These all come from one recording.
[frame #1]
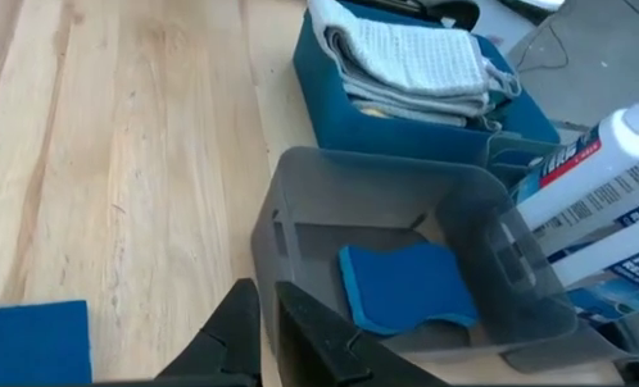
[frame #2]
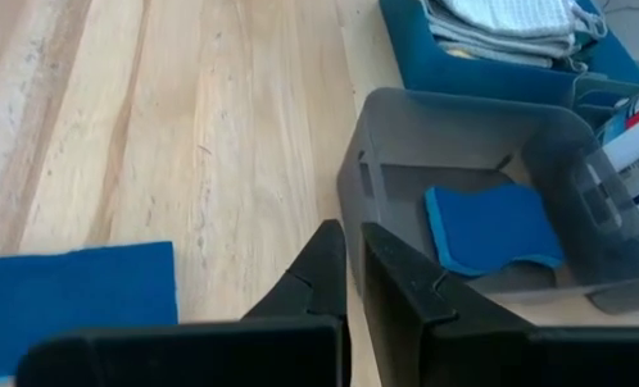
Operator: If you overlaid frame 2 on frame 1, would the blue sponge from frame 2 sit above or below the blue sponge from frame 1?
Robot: above
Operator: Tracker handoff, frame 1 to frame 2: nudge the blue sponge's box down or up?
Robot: up
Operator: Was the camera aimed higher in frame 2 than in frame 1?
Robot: no
